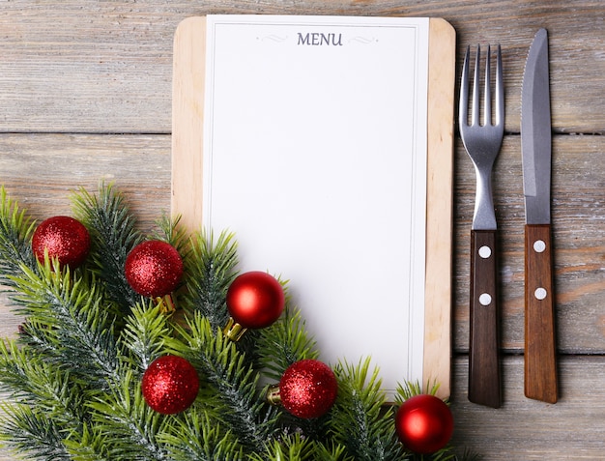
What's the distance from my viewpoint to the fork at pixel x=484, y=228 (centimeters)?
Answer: 50.7 cm
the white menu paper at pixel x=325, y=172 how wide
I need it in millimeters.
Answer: 136 mm
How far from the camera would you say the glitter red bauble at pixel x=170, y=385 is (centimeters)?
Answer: 43.3 cm
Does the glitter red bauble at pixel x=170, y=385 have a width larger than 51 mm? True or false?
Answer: False
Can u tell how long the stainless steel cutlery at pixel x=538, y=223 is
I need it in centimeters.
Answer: 21.3 cm
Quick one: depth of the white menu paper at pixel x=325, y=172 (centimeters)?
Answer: 51.4 cm
